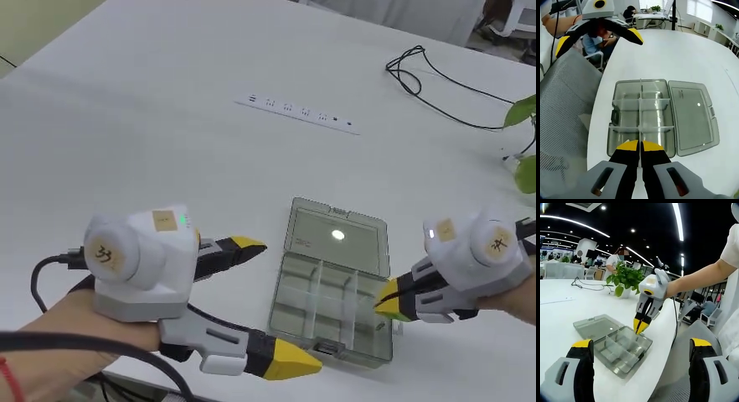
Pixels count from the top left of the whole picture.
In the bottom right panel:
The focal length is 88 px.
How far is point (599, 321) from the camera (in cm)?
31.8
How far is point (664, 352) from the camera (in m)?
0.289
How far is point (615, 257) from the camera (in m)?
1.421
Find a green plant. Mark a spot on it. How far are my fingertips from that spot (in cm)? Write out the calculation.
Where the fingertips would meet: pixel (642, 343), depth ≈ 11.6 cm
Green plant: pixel (624, 279), depth ≈ 67.7 cm
Forward = object depth - fingertip depth = 67.7 - 11.6 = 56.1 cm
Right of the fingertips ≈ -13.2 cm
Down from the fingertips ≈ -23.9 cm
Straight-line distance = sqrt(forward^2 + right^2 + down^2) = sqrt(56.1^2 + (-13.2)^2 + (-23.9)^2) = 62.4 cm
